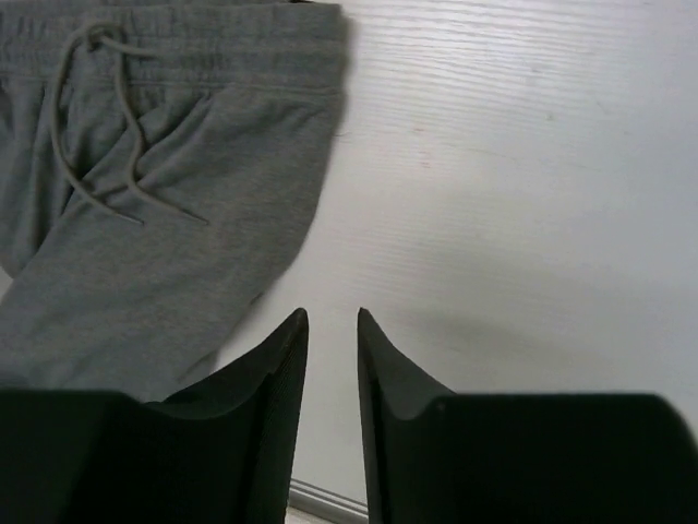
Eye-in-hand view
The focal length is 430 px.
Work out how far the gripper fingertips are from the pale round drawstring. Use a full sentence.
The pale round drawstring lies roughly 30.6 cm from the fingertips.

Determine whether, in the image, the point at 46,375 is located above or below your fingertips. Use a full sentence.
The point at 46,375 appears below the fingertips in the image.

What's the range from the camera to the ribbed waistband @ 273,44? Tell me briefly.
The ribbed waistband @ 273,44 is at a depth of 27.9 cm.

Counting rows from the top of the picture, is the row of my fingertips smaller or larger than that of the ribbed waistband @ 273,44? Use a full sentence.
The row number is larger for the fingertips.

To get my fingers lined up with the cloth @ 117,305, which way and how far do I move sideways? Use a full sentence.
I need to move sideways to line up with the cloth, and the move is 18.3 cm to the left.

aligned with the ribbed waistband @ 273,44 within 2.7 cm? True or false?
False.

